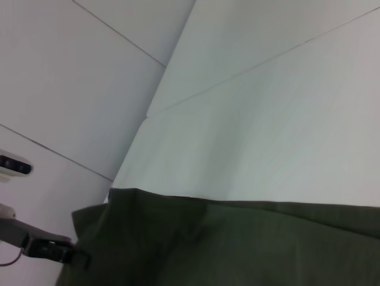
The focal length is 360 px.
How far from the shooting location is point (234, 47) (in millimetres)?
775

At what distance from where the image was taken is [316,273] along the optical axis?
329 mm

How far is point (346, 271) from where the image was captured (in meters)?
0.306

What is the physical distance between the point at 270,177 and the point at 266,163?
1.02 inches

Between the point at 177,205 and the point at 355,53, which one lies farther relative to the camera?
the point at 177,205

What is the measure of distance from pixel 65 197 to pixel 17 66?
1.199 ft

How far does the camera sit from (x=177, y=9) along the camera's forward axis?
121.6 centimetres

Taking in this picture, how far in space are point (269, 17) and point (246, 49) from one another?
0.075 m

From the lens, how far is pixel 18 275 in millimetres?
909

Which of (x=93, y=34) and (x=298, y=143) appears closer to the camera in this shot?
(x=298, y=143)

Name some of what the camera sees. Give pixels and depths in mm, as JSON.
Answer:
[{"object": "white table", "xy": [285, 132], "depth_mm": 485}]

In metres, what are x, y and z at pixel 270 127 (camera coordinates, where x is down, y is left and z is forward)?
(-0.025, -0.110, 0.518)

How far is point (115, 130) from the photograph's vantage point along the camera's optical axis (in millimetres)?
1077

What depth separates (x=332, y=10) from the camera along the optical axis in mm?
538

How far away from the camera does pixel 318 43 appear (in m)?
0.526

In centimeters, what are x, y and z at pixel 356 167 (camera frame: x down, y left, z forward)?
(2.3, -16.3, 36.4)

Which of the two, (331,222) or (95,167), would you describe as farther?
(95,167)

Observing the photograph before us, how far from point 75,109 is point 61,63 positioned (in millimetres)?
131
